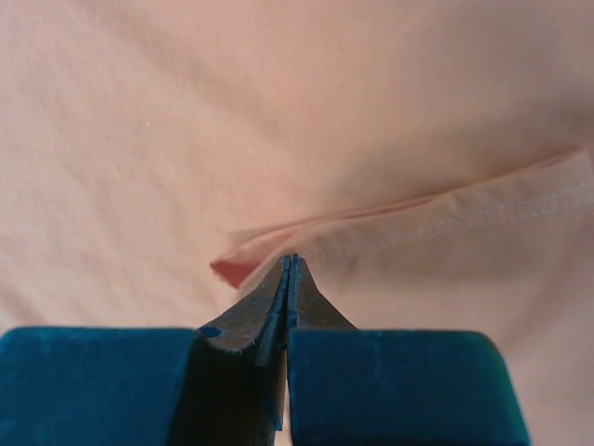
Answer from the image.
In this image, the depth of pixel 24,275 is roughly 191 millimetres.
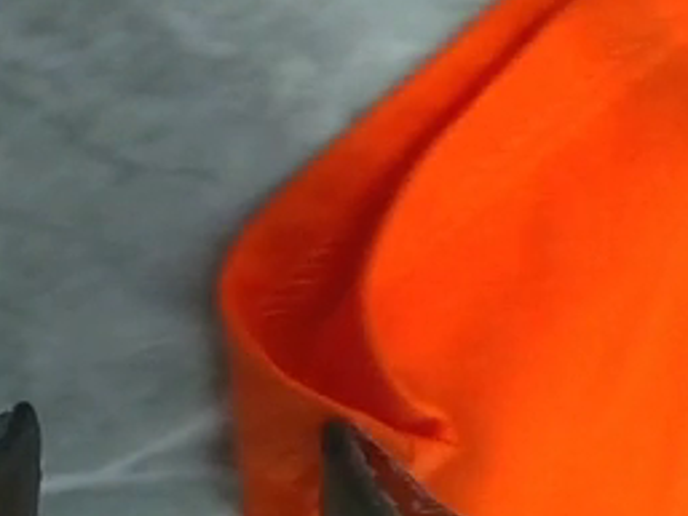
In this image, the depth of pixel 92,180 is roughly 138 millimetres.
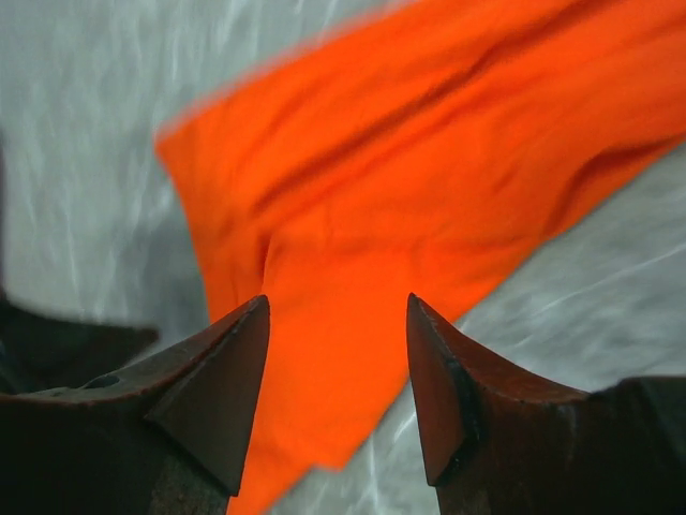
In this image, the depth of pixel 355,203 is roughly 276 millimetres.
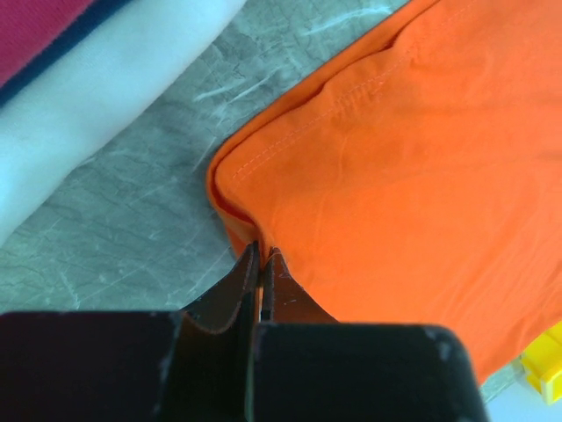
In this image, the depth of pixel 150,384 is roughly 31 millimetres.
